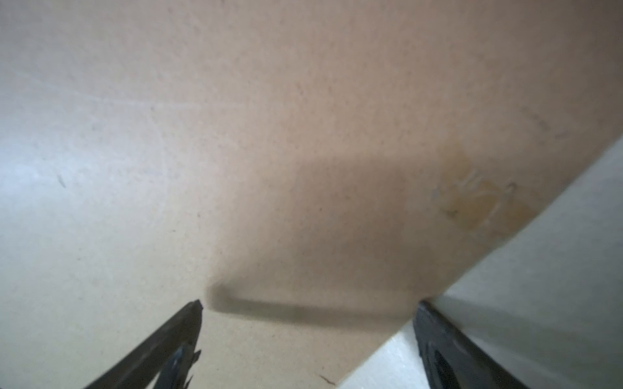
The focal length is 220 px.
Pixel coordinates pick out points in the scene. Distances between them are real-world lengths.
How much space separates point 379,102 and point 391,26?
0.023 meters

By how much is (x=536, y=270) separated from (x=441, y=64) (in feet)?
0.237

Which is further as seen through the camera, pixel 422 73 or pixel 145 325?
pixel 145 325

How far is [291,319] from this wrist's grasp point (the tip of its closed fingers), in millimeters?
12

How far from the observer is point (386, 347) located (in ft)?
0.327

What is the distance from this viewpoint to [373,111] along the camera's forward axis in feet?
0.254

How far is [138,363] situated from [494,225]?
0.414 feet

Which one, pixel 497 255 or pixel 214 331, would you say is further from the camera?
pixel 214 331

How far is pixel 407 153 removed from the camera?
8.0cm

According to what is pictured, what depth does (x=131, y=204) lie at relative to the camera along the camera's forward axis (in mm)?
96

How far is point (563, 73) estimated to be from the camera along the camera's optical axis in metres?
0.070

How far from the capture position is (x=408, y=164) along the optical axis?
82 mm

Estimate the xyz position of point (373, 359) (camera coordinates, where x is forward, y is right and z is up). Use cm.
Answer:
(10.2, 3.1, -7.4)

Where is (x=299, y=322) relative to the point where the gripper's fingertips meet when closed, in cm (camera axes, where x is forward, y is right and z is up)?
(0.8, -0.3, -0.7)

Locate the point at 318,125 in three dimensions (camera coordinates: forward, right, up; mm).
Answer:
(80, 4, 23)

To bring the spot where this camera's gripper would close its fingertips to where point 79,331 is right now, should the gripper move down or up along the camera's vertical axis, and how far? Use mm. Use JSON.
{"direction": "down", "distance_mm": 18}

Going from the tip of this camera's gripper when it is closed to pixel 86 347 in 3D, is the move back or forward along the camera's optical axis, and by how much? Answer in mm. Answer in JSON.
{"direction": "forward", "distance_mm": 21}

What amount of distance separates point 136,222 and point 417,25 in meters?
0.132

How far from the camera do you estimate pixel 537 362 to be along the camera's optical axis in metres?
0.070

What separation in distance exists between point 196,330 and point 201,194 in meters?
0.052

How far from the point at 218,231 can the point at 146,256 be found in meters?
0.038

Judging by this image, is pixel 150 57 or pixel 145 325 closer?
pixel 150 57

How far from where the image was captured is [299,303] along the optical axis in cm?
10.0

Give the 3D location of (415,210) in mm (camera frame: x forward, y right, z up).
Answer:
(86, 42, -7)

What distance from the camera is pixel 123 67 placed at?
0.269ft
